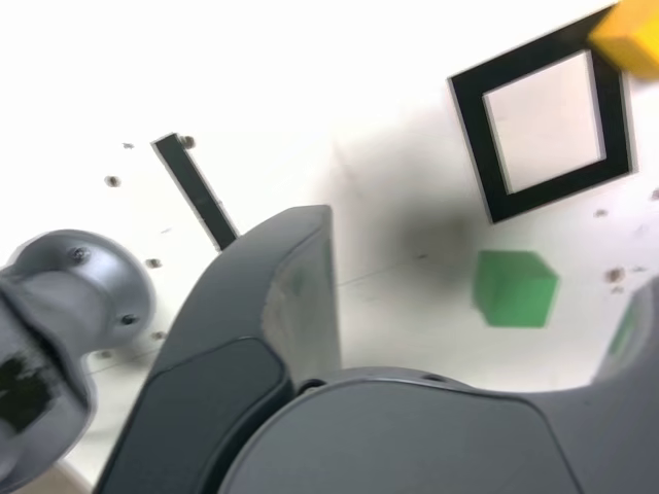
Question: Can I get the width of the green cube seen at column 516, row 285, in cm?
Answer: About 5.8 centimetres across.

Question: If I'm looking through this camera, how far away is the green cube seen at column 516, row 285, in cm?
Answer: Somewhere near 26.1 centimetres.

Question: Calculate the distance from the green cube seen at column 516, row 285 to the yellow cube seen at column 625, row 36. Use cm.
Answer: I get 14.7 centimetres.

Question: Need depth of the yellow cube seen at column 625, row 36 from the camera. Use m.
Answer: 0.203 metres or so.

